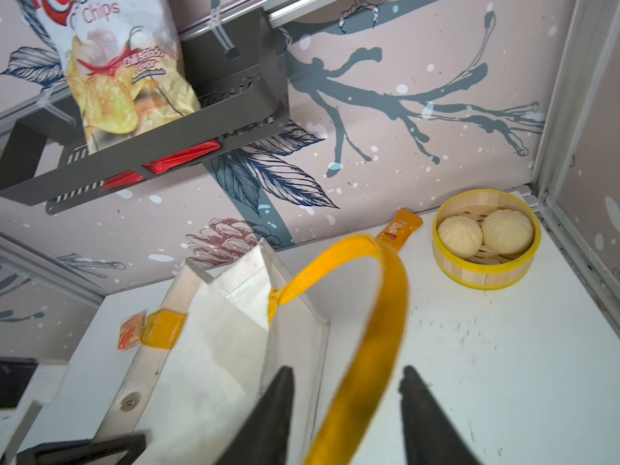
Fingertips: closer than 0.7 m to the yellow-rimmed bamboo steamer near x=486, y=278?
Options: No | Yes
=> Yes
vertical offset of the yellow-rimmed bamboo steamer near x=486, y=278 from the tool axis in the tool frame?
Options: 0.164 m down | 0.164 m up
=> 0.164 m down
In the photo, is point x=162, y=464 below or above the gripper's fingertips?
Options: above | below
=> below
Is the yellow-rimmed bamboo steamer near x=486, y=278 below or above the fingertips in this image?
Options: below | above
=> above
